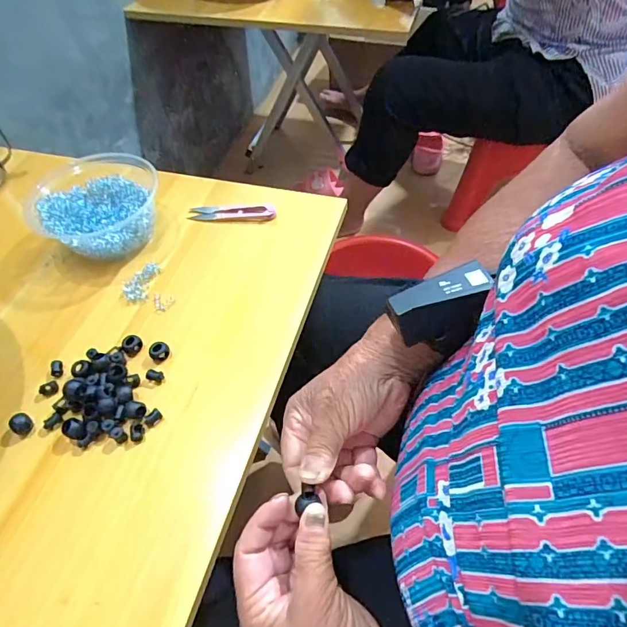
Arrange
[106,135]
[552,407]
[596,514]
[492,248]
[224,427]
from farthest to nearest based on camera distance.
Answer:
[106,135] > [224,427] > [492,248] > [552,407] > [596,514]

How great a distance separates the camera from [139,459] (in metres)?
0.349

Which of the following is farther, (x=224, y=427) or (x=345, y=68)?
(x=345, y=68)

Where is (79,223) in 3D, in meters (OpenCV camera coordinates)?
(-0.246, -0.095, 0.457)

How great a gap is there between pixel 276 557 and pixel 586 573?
0.674 feet

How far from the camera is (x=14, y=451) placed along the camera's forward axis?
0.354 metres

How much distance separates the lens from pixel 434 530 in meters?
0.237

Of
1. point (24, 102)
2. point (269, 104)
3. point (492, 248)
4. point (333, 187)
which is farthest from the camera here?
point (269, 104)

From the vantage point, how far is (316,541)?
0.274m

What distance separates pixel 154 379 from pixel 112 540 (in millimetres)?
126

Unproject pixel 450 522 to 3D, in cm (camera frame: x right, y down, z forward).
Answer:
(7.0, 10.7, 22.2)

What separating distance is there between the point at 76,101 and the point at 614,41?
38.11 inches

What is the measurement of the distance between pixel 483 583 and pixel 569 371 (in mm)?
101

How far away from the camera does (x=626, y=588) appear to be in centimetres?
13.1

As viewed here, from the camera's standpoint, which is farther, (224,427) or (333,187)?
(333,187)

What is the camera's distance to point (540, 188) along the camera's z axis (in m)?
0.298

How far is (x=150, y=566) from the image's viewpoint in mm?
309

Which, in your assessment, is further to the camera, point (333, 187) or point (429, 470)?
point (333, 187)

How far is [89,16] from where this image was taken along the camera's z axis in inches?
31.49

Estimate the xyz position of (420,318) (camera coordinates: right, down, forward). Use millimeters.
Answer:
(69, 4, 282)

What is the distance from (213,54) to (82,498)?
3.883 feet

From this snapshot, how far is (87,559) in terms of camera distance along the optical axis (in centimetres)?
31.1

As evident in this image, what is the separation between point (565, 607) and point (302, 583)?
158 mm
